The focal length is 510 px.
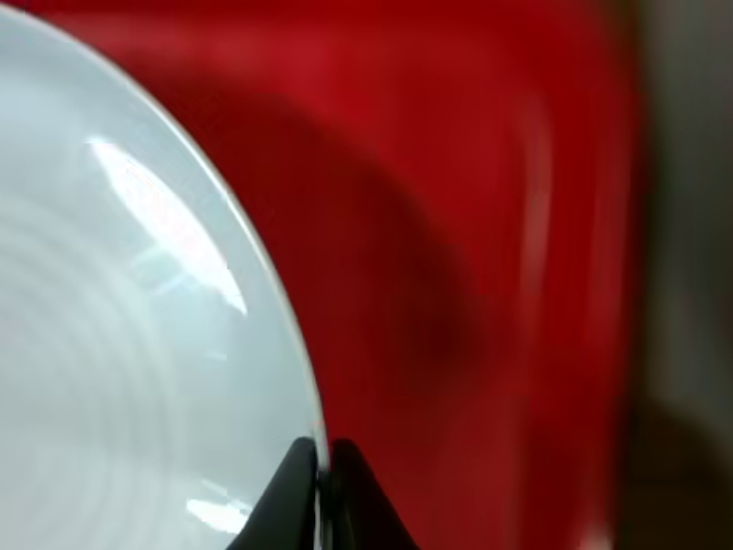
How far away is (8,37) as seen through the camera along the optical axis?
97 millimetres

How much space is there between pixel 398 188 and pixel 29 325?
93 mm

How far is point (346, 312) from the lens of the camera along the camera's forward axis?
117mm

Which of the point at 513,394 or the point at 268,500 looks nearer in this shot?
the point at 268,500

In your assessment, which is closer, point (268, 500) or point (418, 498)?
point (268, 500)

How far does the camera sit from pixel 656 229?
0.375 ft

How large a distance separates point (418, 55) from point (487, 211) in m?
0.037

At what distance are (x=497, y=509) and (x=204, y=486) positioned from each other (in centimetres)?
6.8

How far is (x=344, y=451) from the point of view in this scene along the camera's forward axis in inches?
3.30

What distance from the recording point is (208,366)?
4.33 inches

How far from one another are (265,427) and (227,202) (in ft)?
0.157

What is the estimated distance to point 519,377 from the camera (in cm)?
11.9

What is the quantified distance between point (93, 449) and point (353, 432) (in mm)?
61

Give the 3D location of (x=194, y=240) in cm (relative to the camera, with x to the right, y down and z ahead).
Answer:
(-3.7, -0.7, 10.8)

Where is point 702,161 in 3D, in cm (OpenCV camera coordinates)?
(7.0, -2.4, 11.2)

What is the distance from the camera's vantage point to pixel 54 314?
114 mm

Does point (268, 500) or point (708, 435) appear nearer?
point (268, 500)

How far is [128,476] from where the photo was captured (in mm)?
113

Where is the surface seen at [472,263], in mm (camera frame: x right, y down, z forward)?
(23, -2, 116)

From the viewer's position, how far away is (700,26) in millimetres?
110

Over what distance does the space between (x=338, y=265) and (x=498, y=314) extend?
38 millimetres
